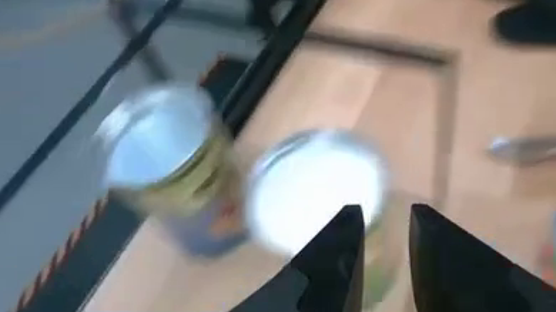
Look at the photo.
If some code reports x(the metal utensil seen at (528, 150)) > x(the can seen at (163, 136)) for this photo, which way across the image, right or left, does its x-axis run?
[A] right
[B] left
=> [A] right
If you cropped inward from the left edge of this photo, which would be cut off first, the can seen at (163, 136) or the metal utensil seen at (528, 150)?
[A] the metal utensil
[B] the can
=> [B] the can
